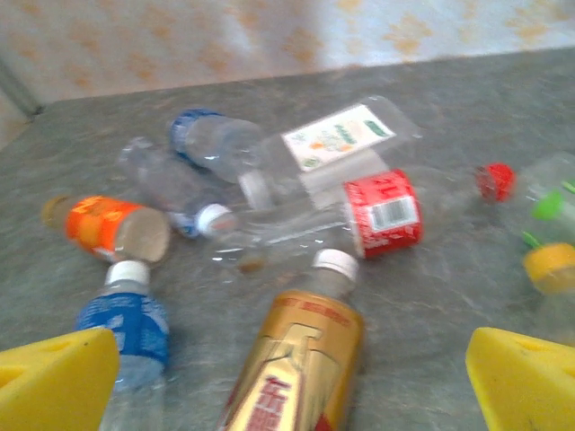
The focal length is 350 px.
Q1. If a perception system reported the red-labelled bottle at pixel x=383, y=211's side relative to the gripper in the camera view with left and right swapped by a bug, which side would it report, left or right?
A1. left

Q2. If rows were numbered upward starting from the bottom edge, which of the red-labelled bottle at pixel x=383, y=211 or the white label at pixel x=337, y=135 would be in a higher-numbered row?
A2. the white label

Q3. If the camera had to dodge the red-labelled bottle at pixel x=383, y=211, which way should it dodge, left or right?
A3. left

Q4. If you read the image row by row starting at the top edge, which of the gold-labelled bottle at pixel x=301, y=360 or the white label at pixel x=337, y=135 comes up first?
A4. the white label

